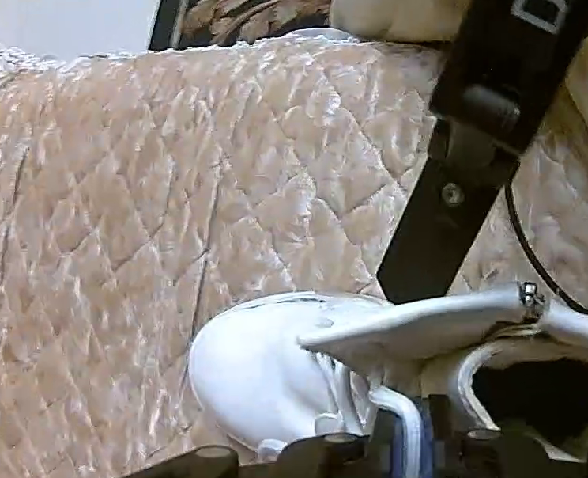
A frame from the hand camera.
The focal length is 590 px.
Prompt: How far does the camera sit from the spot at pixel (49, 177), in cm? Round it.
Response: Roughly 48 cm

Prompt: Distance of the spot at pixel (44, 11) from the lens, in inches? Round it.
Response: Roughly 47 in

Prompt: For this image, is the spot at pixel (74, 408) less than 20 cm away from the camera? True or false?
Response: False

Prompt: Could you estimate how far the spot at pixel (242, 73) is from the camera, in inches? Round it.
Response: Roughly 17 in

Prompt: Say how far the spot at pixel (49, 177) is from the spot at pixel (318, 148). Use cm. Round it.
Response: Roughly 26 cm

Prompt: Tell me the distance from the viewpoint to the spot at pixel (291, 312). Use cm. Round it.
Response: Roughly 31 cm

